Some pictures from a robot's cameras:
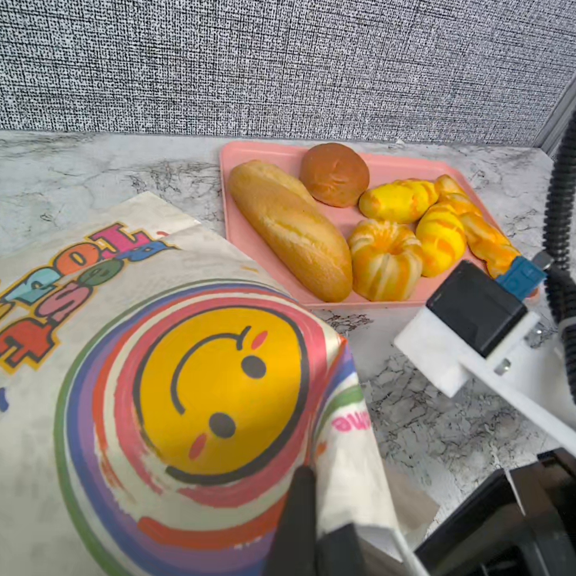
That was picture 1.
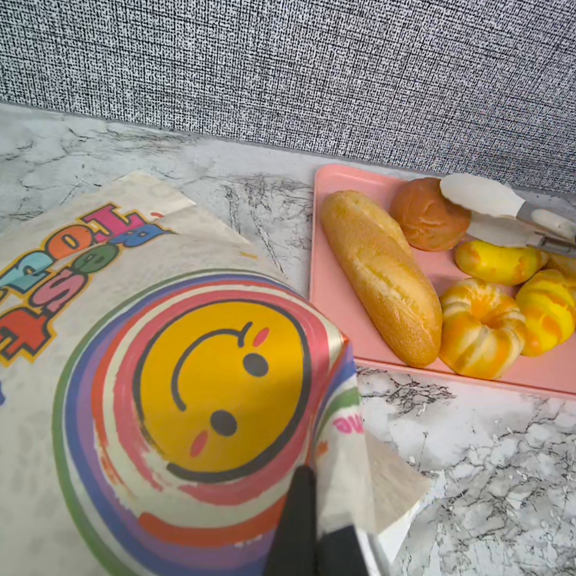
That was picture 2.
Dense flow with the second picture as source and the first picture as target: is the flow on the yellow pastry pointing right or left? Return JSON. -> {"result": "left"}
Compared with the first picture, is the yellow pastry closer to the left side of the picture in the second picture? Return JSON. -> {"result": "no"}
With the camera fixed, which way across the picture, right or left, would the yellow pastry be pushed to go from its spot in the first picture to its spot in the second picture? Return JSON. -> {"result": "right"}
